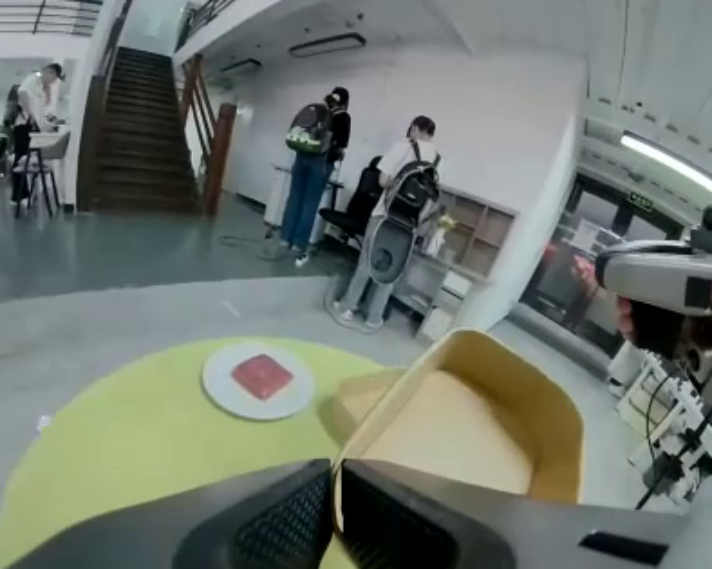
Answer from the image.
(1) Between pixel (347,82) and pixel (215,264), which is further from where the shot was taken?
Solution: pixel (347,82)
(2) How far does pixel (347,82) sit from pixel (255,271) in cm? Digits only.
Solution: 276
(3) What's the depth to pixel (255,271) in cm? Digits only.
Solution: 183
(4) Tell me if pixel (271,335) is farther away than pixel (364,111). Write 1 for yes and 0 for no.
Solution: 0
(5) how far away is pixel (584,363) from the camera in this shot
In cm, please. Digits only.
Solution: 320
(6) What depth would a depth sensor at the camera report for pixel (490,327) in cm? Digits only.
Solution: 322
